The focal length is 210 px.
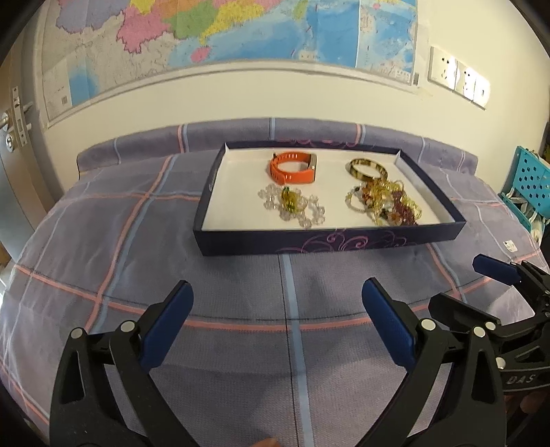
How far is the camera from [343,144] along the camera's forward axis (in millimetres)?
306

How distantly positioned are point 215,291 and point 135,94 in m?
0.408

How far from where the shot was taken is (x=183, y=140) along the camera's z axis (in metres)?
0.348

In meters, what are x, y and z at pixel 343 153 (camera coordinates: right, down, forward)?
(0.105, -0.108, 0.311)

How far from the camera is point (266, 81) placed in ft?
1.026

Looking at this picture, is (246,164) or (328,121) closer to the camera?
(246,164)

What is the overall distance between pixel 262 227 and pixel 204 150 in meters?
0.241

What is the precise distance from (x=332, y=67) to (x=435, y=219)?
0.993 feet

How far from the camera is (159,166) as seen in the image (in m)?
0.294

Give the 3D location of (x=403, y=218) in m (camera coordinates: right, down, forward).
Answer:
(0.144, -0.003, 0.210)

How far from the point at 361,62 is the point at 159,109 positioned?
39.3 centimetres

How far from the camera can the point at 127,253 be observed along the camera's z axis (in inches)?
6.83

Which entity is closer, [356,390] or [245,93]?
[356,390]

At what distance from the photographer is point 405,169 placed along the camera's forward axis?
0.987 feet

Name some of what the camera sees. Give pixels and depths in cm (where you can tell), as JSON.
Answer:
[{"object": "orange watch", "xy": [292, 169]}, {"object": "handle", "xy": [4, 122]}, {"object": "green charm", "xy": [292, 206], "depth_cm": 21.5}, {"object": "dark blue tray", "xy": [309, 242], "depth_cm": 17.6}, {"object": "teal perforated basket", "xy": [529, 179]}, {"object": "gold bangle", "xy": [366, 169]}]

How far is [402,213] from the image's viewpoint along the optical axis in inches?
8.43

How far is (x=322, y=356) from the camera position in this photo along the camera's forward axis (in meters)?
0.120

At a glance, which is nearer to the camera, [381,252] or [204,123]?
[381,252]
